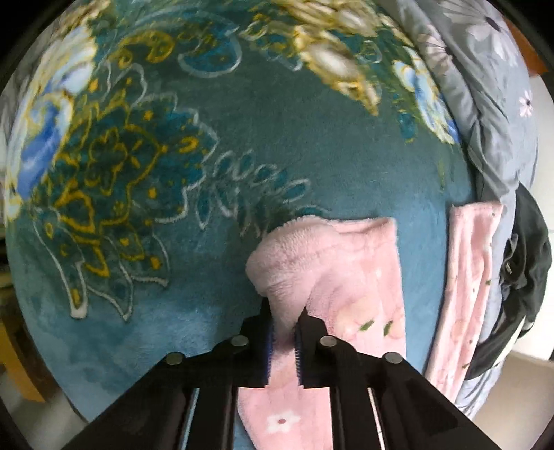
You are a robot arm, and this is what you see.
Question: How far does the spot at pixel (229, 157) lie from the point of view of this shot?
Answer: 132 millimetres

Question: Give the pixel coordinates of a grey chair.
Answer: I can't answer that: there isn't a grey chair in the photo.

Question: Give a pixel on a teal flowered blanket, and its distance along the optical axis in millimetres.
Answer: (173, 242), 118 millimetres

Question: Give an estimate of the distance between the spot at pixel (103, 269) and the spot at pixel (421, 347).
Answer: 356 millimetres

